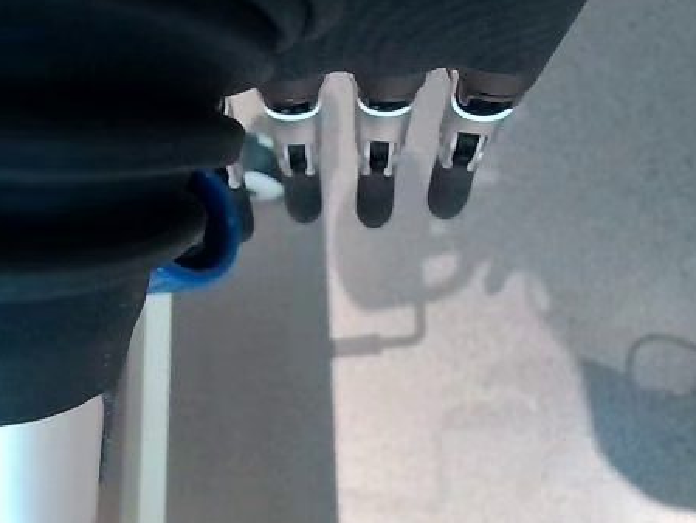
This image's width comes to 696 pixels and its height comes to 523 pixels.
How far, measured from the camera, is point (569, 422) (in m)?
0.47

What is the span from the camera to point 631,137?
0.51 meters

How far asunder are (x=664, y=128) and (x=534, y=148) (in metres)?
0.11

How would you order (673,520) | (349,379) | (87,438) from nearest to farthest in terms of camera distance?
1. (87,438)
2. (673,520)
3. (349,379)

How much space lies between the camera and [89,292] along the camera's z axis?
0.225 feet

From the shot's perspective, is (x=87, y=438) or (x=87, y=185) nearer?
(x=87, y=185)

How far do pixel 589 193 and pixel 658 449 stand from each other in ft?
0.81

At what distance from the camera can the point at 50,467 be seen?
0.252ft

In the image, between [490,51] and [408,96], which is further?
[408,96]

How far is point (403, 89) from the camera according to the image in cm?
14.0

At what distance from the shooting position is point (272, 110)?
14.9 cm

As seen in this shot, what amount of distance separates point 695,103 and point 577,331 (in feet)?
0.74

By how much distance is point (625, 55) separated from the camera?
1.719 feet

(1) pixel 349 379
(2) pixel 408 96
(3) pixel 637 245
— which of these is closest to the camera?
(2) pixel 408 96

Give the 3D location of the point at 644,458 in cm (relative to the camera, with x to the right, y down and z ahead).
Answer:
(26.2, 17.6, 43.8)

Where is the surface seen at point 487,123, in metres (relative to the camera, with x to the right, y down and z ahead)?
(0.037, -0.037, 0.140)

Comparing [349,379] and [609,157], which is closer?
[609,157]

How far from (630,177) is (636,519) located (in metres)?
0.31

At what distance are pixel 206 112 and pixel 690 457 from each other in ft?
1.66

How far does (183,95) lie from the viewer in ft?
0.22

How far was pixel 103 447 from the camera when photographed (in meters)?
0.09

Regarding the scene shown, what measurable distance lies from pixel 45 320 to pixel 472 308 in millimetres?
510

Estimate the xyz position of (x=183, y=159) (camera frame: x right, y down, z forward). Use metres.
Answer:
(-0.023, -0.014, 0.068)
